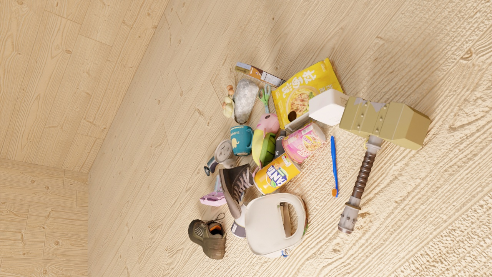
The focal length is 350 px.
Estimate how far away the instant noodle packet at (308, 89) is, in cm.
112.4
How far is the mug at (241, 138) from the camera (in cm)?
133.9
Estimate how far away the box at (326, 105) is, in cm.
100.4
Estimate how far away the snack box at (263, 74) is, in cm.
123.9
